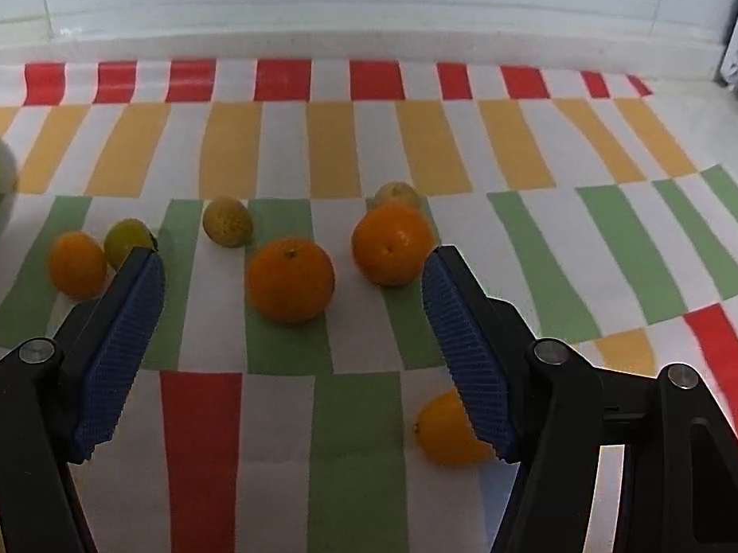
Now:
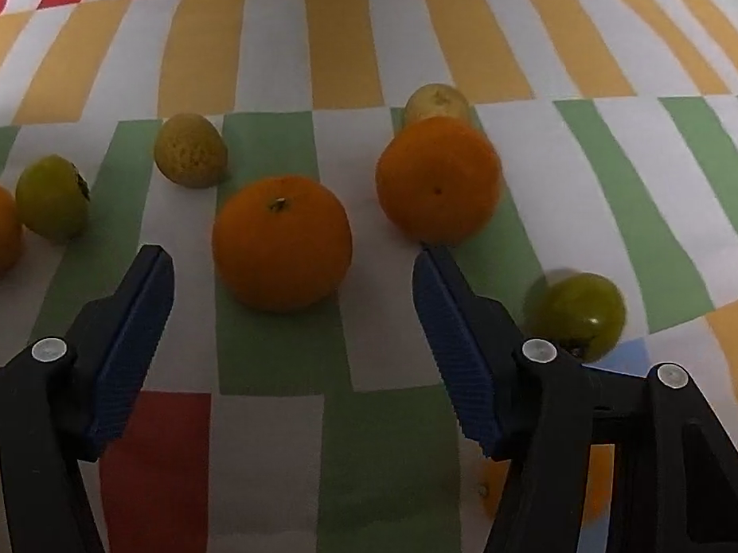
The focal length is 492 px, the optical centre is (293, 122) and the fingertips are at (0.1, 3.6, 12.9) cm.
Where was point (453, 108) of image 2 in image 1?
[403, 198]
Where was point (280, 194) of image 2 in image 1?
[291, 247]
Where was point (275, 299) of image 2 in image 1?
[286, 314]
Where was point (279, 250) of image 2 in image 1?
[290, 282]
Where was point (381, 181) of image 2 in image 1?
[354, 244]
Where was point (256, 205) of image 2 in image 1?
[275, 254]
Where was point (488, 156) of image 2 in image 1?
[427, 230]
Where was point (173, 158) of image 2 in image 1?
[218, 225]
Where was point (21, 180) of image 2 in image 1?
[109, 234]
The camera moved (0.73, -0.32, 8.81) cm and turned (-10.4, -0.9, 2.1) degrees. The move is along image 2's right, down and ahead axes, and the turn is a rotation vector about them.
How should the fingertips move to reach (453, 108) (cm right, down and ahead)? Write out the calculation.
In image 1: (403, 198)
Lens distortion: small
With the camera's turn undone = (403, 198) rotated by (10.4, 0.9, -2.1) degrees = (411, 104)
Shift in x = 411 - 453 = -42 px
Pixels from centre = 411 - 293 = 118 px
Depth = (focal length * move right - pixels from centre * move ahead) / shift = (492 * 0.73 - 118 * 8.81) / (-42) = (359.16 - 1039.58) / (-42) = -680.42 / (-42) = 16.2 cm
Right of the camera ~ 5.5 cm
Down from the camera ~ -0.5 cm
From the fingertips = (right, down, depth) - fingertips = (5.5, -0.5, 16.2) - (0.1, 3.6, 12.9) = (5.4, -4.1, 3.3) cm
Between the fingers? no
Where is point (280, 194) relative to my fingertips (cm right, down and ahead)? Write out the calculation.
In image 1: (291, 247)
Lens distortion: too large to triangulate
Estimated depth ~ 13.5 cm
Right of the camera = (x - centre x) * depth / focal length = (280 - 293) * 13.5 / 492 = -0.4 cm
Down from the camera = (y - centre y) * depth / focal length = (194 - 122) * 13.5 / 492 = 2.0 cm
From the fingertips = (right, down, depth) - fingertips = (-0.4, 2.0, 13.5) - (0.1, 3.6, 12.9) = (-0.5, -1.6, 0.6) cm
Between the fingers? maybe
